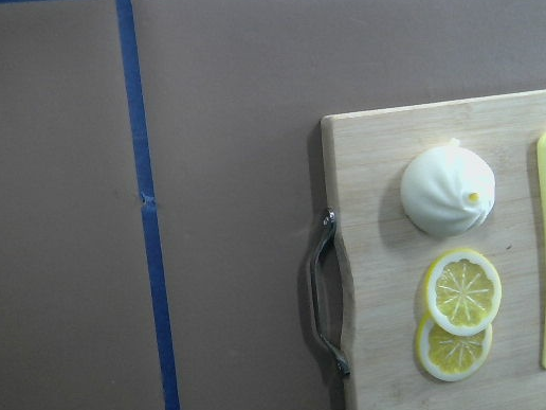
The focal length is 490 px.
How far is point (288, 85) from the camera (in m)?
0.33
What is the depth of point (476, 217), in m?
0.30
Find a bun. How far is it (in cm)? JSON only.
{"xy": [447, 189], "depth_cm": 29.8}
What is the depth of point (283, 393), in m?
0.34
